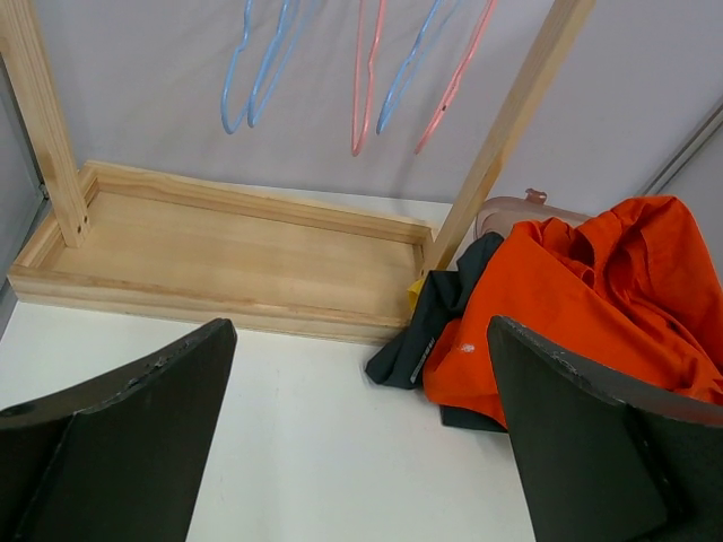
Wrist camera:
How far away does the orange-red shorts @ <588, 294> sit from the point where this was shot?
It's 51.7 centimeters away.
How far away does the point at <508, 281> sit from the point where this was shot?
It's 53.5 centimeters away.
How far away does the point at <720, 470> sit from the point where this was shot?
It's 5.3 centimeters away.
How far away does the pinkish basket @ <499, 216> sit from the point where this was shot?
It's 78.3 centimeters away.
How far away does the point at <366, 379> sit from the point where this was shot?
It's 57.8 centimeters away.
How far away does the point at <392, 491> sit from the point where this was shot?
It's 49.2 centimeters away.
